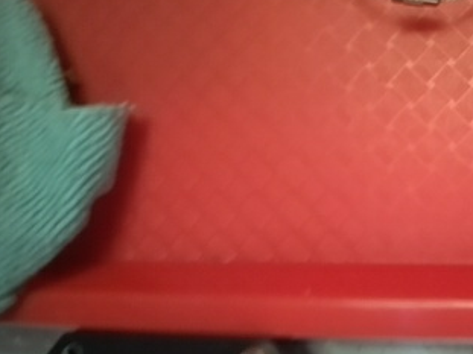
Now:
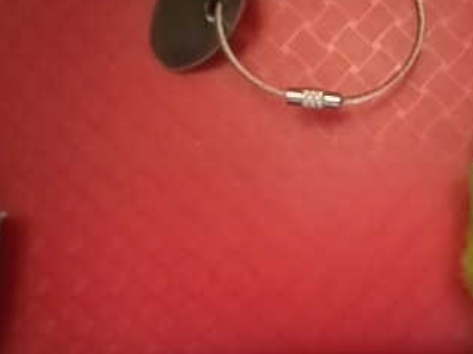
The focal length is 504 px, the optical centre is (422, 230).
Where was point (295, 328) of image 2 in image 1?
[388, 224]
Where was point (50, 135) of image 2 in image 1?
[178, 45]
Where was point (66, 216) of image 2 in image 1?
[185, 117]
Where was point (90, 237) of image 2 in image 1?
[205, 136]
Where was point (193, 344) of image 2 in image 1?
[292, 237]
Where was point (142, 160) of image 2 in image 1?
[257, 65]
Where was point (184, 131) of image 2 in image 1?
[296, 39]
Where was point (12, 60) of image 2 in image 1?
out of view
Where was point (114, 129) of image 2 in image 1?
[235, 39]
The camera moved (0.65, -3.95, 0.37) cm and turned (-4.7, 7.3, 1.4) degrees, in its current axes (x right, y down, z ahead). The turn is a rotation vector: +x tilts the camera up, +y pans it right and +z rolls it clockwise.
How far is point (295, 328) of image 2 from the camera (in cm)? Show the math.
Same point in image 1: (388, 224)
Lens distortion: small
Without the rotation = (388, 224) rotated by (4.7, -7.3, -1.4) degrees = (322, 184)
Shift in y = 184 - 328 = -144 px
Pixels from centre = 184 - 230 = -46 px
Depth = (focal length × move down - pixels from centre × move ahead) / shift = (504 × (-3.95) - (-46) × 0.37) / (-144) = (-1990.8 - (-17.02)) / (-144) = -1973.78 / (-144) = 13.7 cm
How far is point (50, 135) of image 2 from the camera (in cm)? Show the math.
Same point in image 1: (178, 45)
Lens distortion: too large to triangulate
Depth ≈ 12.7 cm
